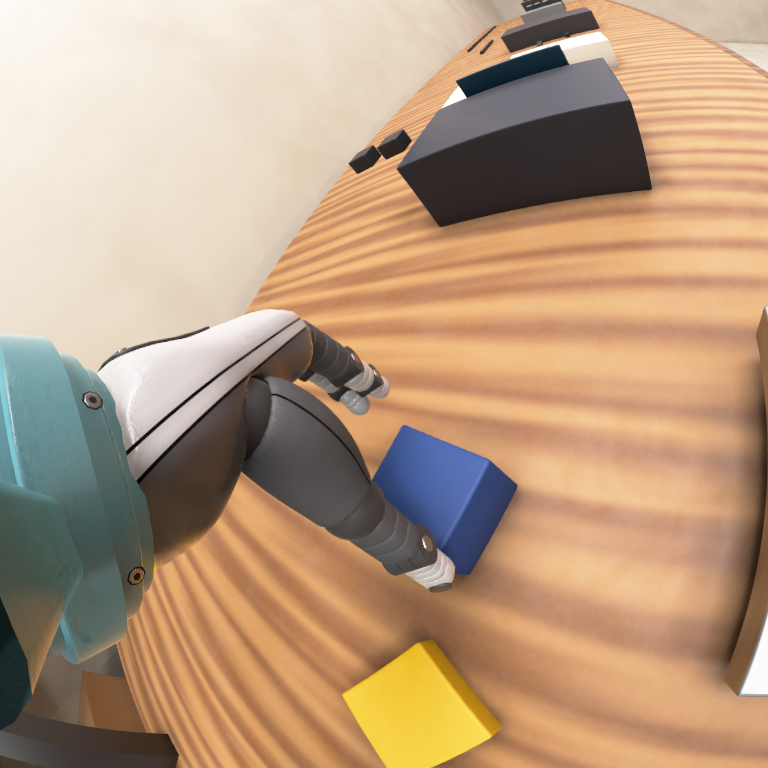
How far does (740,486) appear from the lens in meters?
0.101

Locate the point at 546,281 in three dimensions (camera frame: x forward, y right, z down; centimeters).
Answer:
(24.2, 12.7, -8.0)

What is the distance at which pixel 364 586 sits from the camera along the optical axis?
0.208 metres

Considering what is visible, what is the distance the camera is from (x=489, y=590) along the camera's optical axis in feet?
0.529

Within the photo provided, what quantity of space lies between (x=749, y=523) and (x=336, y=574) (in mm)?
262

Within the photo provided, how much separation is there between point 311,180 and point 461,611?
3.160 feet

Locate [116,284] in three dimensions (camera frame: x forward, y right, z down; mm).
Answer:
(498, -504, -187)

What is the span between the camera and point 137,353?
6.2 centimetres

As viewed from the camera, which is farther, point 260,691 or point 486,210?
point 486,210

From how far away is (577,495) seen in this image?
160 millimetres

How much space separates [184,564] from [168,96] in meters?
0.931

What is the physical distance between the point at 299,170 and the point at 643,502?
0.963m

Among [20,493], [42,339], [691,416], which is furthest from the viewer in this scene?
[691,416]

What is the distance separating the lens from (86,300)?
0.457 m

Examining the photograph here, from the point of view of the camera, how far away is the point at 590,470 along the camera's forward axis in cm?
16.1

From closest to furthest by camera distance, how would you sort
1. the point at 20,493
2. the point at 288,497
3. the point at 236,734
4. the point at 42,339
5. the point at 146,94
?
the point at 20,493, the point at 42,339, the point at 288,497, the point at 236,734, the point at 146,94

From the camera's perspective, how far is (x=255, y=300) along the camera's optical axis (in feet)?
2.162

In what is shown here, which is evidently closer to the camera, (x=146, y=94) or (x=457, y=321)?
(x=457, y=321)

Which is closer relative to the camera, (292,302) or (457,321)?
(457,321)

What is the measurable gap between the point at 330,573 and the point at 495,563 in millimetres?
126

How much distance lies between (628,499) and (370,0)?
6.483 feet

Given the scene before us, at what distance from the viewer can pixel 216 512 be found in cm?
6.6

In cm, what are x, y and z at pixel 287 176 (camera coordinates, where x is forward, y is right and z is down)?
(75.3, -24.7, -53.0)
